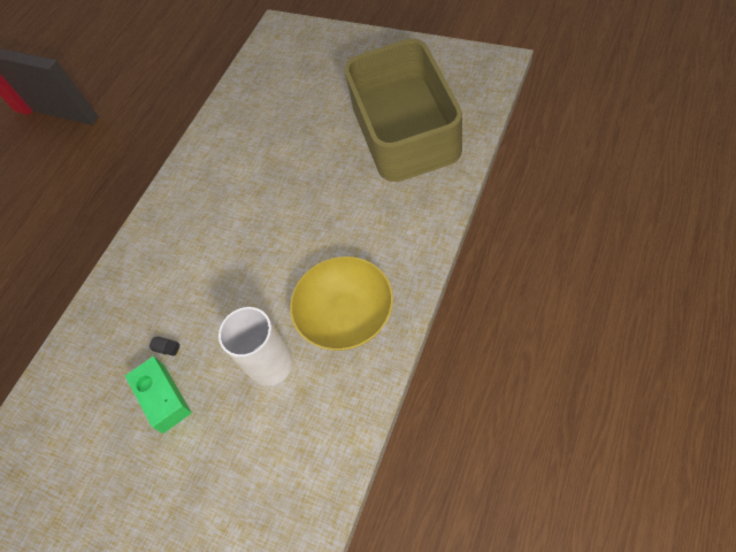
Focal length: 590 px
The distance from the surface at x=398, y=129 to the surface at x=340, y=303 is 14.9 in.
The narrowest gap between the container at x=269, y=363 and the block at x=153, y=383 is 4.1 in.
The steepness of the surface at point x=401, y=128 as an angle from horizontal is 0 deg.
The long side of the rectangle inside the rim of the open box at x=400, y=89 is 8.9 in.
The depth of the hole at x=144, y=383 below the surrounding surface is 0.5 in.
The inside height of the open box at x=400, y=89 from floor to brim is 3.5 in.
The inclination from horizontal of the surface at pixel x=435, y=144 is 90 deg.
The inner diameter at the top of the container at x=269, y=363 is 2.8 in.
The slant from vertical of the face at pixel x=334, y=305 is 90 deg.
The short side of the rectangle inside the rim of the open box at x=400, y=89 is 5.8 in.
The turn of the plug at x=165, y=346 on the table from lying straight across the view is 18 deg.
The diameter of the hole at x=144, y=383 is 1.0 in.
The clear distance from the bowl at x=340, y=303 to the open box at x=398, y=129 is 7.6 in.
